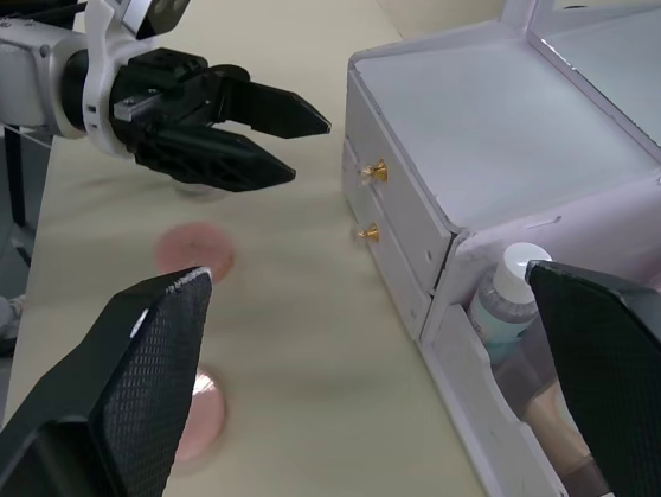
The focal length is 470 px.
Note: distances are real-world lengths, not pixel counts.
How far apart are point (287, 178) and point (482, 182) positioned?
9.8cm

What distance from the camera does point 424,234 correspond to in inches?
9.50

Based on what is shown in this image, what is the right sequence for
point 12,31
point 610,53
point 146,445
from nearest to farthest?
point 146,445 < point 12,31 < point 610,53

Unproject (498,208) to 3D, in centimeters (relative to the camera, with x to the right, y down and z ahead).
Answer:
(8.0, -1.9, 22.2)

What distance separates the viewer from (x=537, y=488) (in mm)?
203

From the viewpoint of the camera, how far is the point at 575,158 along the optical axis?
245 mm

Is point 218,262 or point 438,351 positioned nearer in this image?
point 438,351

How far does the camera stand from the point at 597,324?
77 millimetres

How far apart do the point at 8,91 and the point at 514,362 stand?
31.0 cm

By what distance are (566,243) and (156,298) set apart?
0.226 meters

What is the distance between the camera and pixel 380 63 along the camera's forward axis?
0.981ft

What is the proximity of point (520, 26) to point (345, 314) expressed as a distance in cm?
23.3

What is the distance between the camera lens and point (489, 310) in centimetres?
23.2

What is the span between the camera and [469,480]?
0.257m

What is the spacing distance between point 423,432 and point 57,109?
276mm

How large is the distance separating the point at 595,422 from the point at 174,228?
32.8cm

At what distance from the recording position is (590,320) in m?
0.080

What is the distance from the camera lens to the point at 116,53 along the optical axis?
0.232 meters

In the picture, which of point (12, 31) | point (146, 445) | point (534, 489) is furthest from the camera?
point (12, 31)

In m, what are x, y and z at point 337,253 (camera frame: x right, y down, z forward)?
(0.005, 0.003, 0.349)

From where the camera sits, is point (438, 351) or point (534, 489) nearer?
point (534, 489)

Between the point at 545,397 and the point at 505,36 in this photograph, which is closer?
the point at 545,397

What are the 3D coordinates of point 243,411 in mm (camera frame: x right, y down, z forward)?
(-52, 96, 276)
